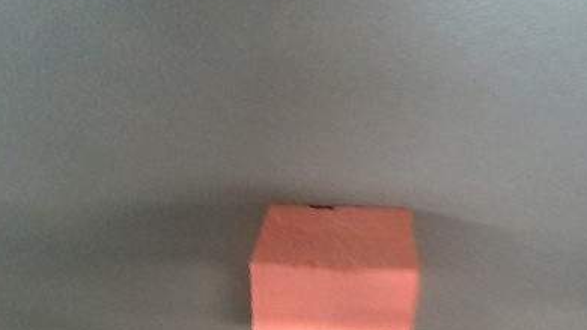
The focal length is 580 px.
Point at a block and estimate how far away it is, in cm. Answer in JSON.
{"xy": [331, 302], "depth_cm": 22.6}
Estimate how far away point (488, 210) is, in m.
0.266
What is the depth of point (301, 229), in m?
0.252
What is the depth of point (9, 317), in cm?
30.6
